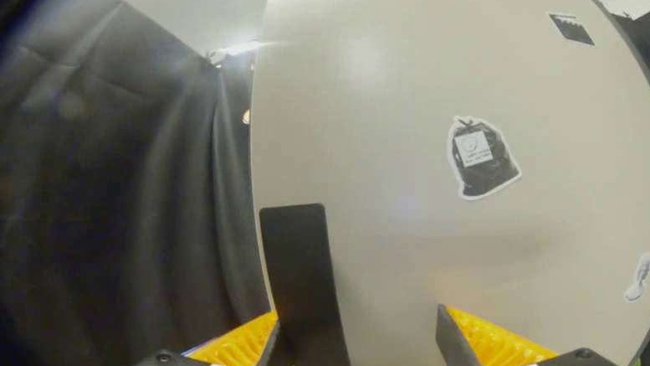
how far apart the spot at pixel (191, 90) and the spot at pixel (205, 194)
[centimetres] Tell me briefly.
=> They're about 41 cm apart.
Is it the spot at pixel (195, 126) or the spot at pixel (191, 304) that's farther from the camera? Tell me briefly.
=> The farther one is the spot at pixel (195, 126).
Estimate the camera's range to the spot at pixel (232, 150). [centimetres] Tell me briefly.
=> 88 cm.
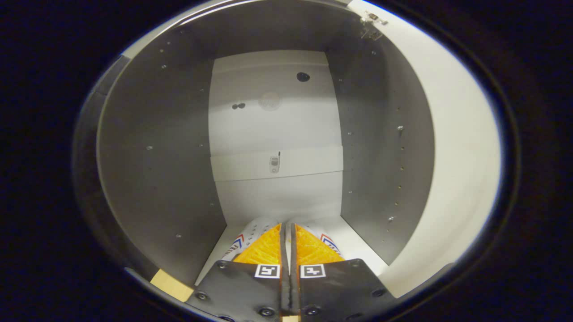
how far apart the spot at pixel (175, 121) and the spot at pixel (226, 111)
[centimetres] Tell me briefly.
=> They're about 16 cm apart.
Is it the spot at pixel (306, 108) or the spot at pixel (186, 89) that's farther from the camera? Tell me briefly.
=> The farther one is the spot at pixel (306, 108).
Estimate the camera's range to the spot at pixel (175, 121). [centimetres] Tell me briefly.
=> 18 cm.
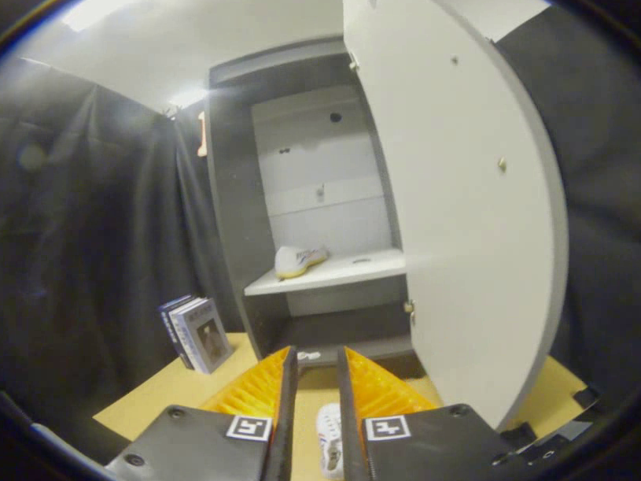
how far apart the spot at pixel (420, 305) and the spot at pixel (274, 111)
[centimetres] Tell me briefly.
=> They're about 75 cm apart.
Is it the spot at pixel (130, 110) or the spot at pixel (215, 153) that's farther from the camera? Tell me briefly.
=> The farther one is the spot at pixel (130, 110).
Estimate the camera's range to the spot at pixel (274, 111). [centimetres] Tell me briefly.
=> 72 cm.
